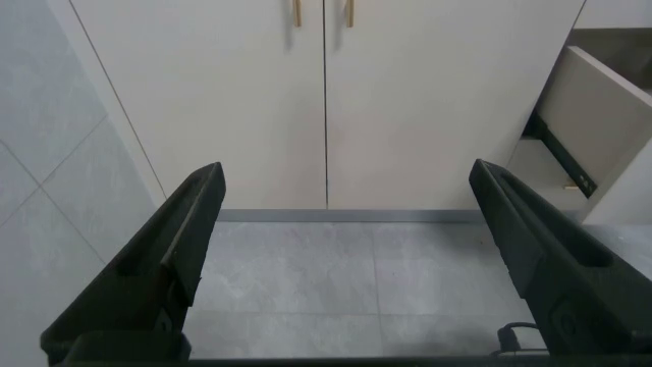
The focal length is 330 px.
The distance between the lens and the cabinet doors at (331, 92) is 636 mm.
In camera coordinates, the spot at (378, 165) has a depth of 765 mm.
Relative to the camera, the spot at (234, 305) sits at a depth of 792 mm.
